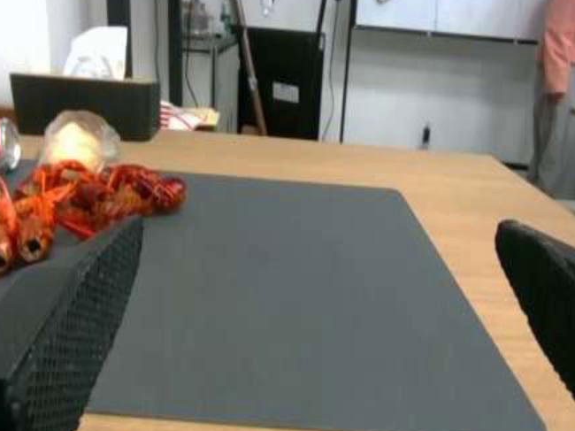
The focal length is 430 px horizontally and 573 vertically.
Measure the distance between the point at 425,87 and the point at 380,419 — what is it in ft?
9.531

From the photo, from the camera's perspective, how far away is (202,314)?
0.323m

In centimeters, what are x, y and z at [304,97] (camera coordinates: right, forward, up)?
(10.7, 282.0, 57.3)

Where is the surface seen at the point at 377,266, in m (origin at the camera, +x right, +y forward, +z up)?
(0.083, 0.406, -0.037)

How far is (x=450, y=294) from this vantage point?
369mm

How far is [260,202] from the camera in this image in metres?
0.532

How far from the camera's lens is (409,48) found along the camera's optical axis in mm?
2845

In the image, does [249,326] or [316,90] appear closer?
[249,326]

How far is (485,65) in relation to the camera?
9.478 ft

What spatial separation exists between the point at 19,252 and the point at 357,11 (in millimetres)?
2390

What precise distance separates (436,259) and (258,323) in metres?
0.199

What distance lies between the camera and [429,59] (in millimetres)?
2870

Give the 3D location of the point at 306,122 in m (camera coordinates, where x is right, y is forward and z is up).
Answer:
(0.121, 2.866, 0.458)

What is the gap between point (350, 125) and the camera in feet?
9.781

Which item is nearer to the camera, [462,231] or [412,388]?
[412,388]

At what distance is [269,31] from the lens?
2707 millimetres

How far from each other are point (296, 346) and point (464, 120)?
118.37 inches

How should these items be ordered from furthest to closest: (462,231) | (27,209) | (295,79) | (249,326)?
(295,79), (462,231), (27,209), (249,326)

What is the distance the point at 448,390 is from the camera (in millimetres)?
271

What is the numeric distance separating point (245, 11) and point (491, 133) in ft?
5.915

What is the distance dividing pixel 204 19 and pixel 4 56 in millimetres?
1248

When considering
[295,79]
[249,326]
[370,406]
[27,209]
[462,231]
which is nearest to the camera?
[370,406]

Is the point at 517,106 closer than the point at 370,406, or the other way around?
the point at 370,406
